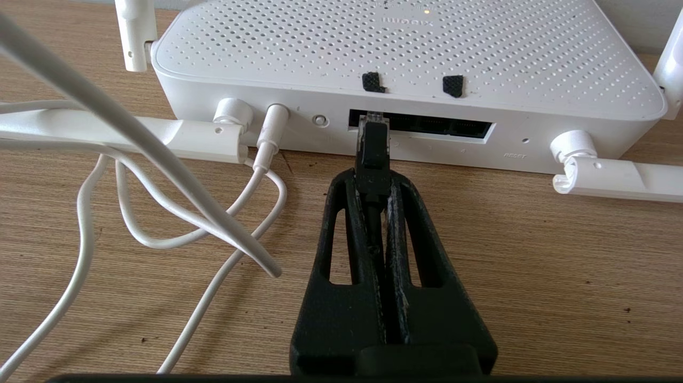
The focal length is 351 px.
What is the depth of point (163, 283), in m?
0.114
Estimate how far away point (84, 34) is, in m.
0.187
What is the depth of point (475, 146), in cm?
13.4
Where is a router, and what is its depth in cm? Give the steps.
Pixel: (406, 59)
Edges: (162, 87), (660, 87)
Span in pixels = 660 - 162 = 498 px
Actual span ≈ 18.8 cm
Distance = focal length × actual span / span in pixels = 351 × 18.8 / 498 = 13.3 cm
